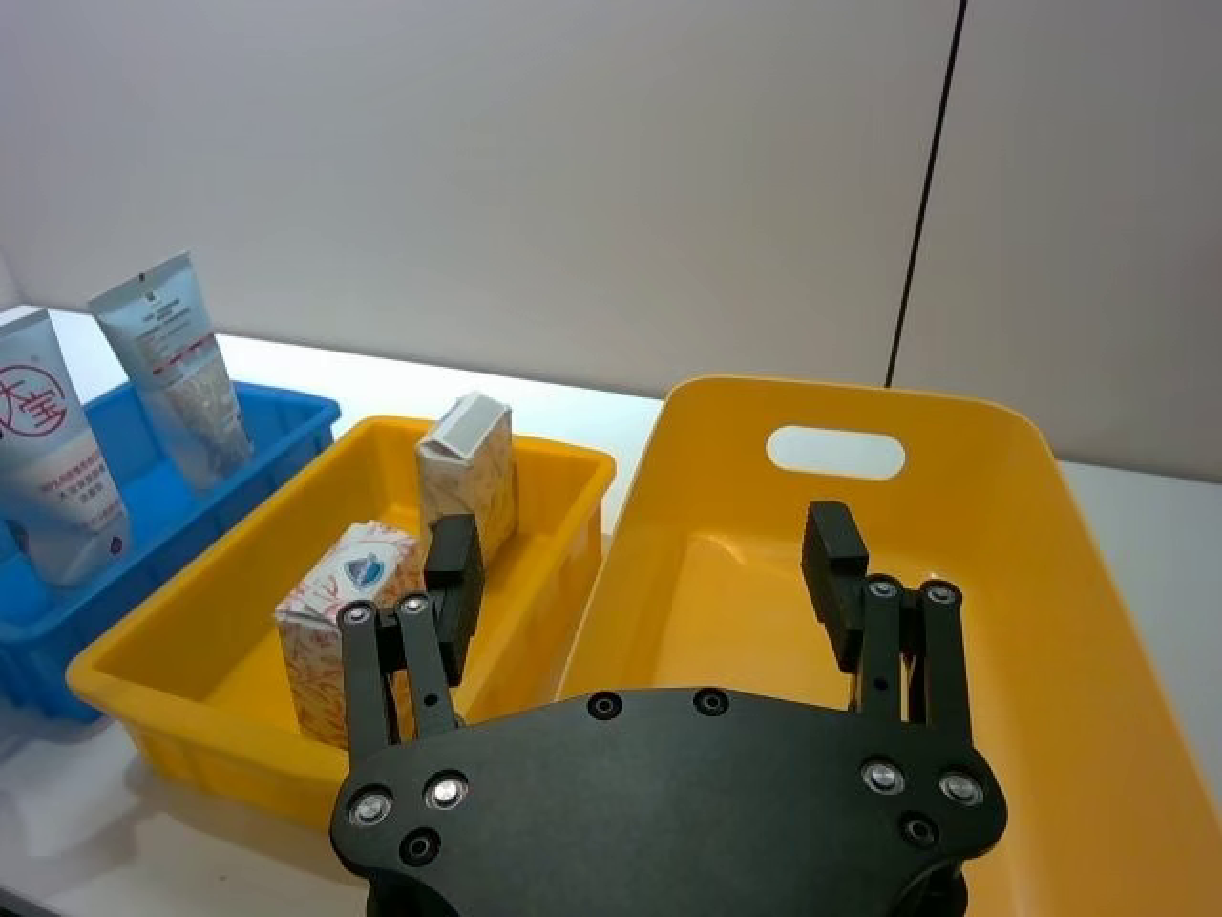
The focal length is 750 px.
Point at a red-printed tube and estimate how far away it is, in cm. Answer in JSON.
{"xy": [58, 469], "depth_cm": 39.6}
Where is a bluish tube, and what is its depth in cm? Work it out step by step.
Position in the image: (180, 373)
Edges: (142, 397), (222, 357)
Size in pixels = √((222 − 142)² + (397 − 357)²) = 89 px
True size ≈ 5.4 cm
Distance from the camera = focal length × true size / size in pixels = 750 × 5.4 / 89 = 45.5 cm
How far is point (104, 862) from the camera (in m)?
0.329
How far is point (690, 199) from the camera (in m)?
0.589
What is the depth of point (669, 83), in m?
0.547
